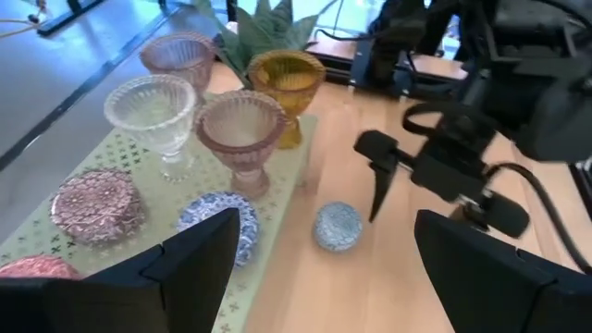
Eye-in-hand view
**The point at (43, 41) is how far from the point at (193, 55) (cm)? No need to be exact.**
approx. 253 centimeters

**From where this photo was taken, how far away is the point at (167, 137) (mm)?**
approx. 238 millimeters

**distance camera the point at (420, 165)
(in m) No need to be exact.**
approx. 0.28 meters

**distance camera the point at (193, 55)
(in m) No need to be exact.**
approx. 0.28 meters

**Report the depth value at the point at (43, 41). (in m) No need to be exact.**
approx. 2.04 meters

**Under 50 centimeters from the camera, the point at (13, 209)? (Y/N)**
N

